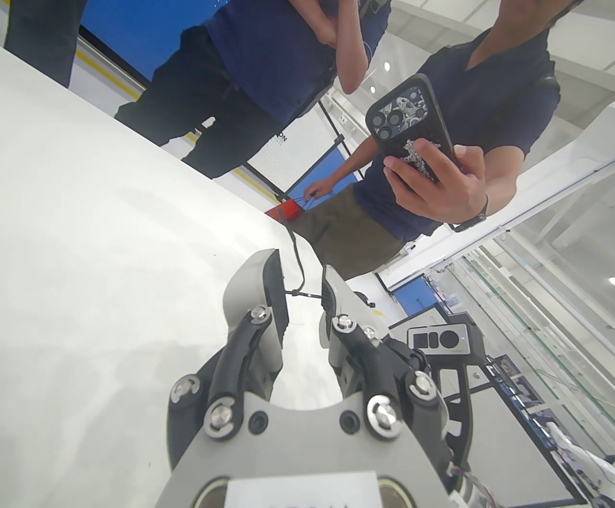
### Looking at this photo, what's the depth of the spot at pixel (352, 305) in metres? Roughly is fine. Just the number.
0.10

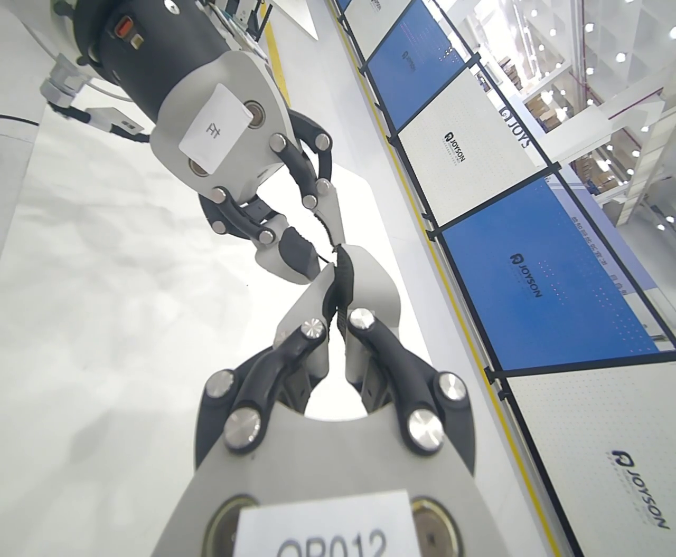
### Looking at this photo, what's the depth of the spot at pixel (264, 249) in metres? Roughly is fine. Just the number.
0.15

